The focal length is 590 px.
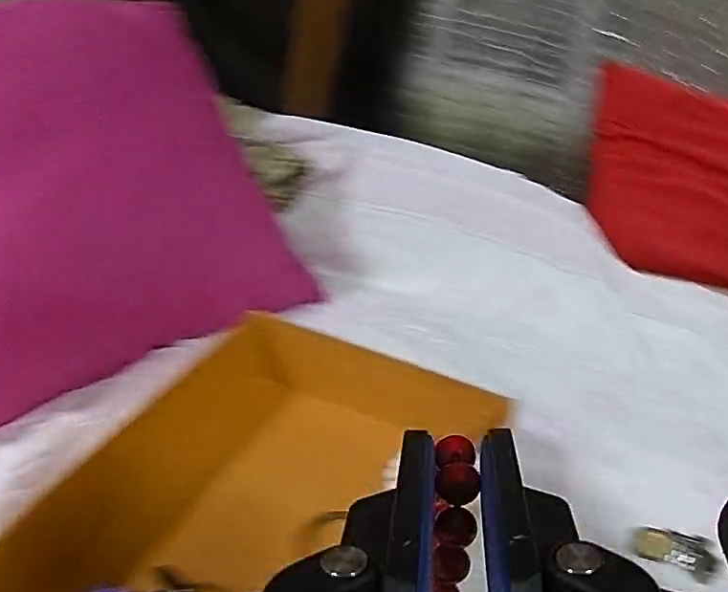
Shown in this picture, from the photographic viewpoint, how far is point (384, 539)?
88 millimetres

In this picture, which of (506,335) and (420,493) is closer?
(420,493)

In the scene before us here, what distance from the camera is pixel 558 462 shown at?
404mm

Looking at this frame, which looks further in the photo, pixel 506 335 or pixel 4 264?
pixel 506 335

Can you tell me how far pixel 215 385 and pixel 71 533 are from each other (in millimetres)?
148

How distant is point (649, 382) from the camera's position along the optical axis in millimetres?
509

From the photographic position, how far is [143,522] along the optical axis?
1.047 ft

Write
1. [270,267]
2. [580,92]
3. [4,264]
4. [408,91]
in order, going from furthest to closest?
[408,91]
[580,92]
[270,267]
[4,264]

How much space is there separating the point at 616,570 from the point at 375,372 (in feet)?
1.093

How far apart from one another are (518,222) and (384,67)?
56.6 centimetres

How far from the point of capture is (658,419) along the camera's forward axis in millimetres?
458

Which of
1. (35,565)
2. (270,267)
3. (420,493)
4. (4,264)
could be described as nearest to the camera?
(420,493)

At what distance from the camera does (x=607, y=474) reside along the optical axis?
397 mm

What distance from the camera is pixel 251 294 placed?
51.2 cm

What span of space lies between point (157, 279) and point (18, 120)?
0.545ft

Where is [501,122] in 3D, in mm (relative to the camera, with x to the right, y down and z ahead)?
(262, -338, 1086)

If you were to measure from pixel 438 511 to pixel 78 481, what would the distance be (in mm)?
246

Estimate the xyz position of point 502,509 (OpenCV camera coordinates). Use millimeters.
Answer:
(22, 35, 90)

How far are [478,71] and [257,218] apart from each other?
69.7 cm

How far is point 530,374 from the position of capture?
502mm

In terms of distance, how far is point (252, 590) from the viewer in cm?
29.0

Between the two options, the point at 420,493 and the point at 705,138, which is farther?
the point at 705,138

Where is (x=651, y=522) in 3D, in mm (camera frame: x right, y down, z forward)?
(201, 164, 360)
